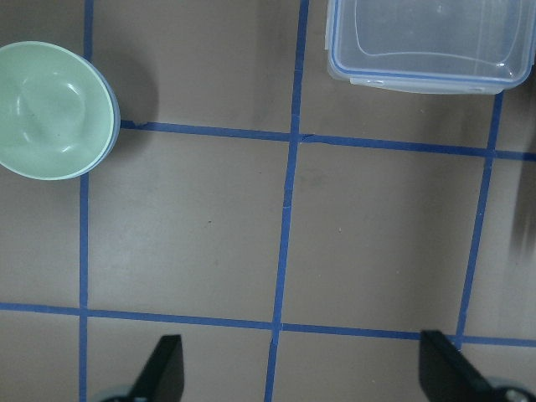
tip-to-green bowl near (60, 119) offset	left 25 centimetres; up 12 centimetres; forward 30 centimetres
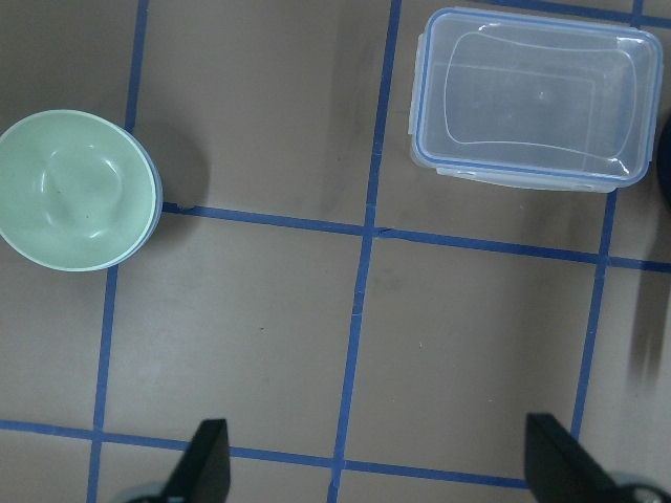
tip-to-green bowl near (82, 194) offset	left 26 centimetres; up 8 centimetres; forward 32 centimetres
